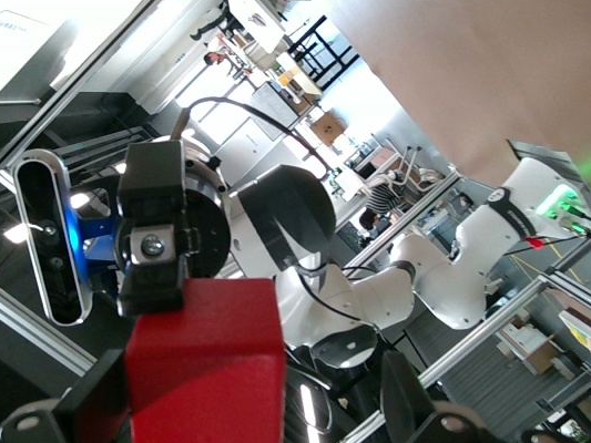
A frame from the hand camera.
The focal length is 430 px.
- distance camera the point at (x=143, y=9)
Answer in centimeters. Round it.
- I'd estimate 138 cm.
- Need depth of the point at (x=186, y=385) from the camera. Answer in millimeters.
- Roughly 127 mm.
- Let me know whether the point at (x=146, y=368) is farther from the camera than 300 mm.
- No.
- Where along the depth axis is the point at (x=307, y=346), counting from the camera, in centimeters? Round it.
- It's roughly 73 cm from the lens.
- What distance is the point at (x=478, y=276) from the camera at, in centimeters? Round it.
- About 92 cm from the camera.
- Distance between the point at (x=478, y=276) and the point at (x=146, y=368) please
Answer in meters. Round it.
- approx 0.91 m
